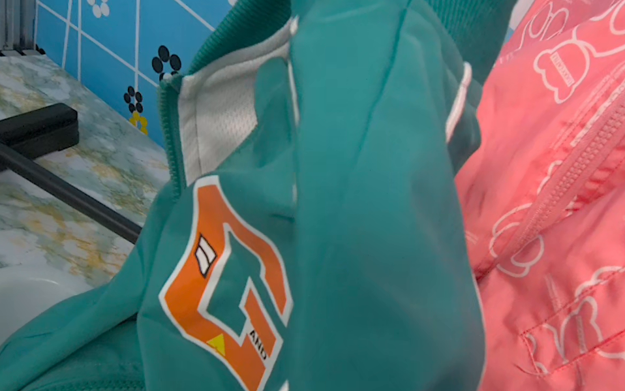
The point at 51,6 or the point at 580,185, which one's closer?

the point at 580,185

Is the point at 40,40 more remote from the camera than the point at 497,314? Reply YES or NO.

YES

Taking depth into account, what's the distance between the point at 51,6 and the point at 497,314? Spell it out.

eight hundred eleven millimetres

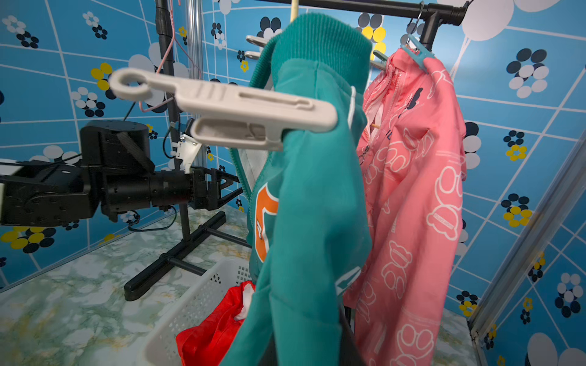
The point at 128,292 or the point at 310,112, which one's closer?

the point at 310,112

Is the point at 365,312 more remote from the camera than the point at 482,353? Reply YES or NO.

NO

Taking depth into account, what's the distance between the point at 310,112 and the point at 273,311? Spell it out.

sixty-five millimetres

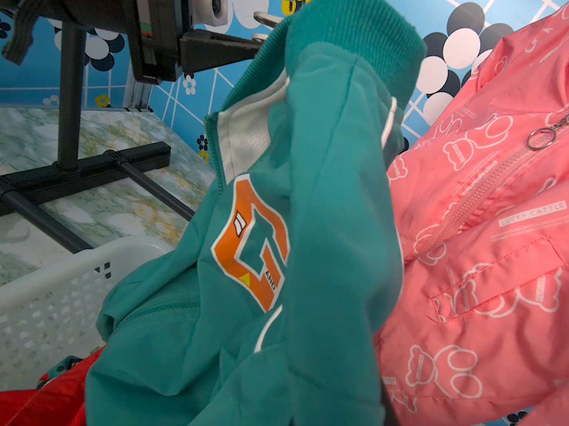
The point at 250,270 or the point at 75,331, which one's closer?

the point at 250,270

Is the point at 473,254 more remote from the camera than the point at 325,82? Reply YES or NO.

YES

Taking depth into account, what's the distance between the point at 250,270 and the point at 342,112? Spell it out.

one hundred forty-one millimetres

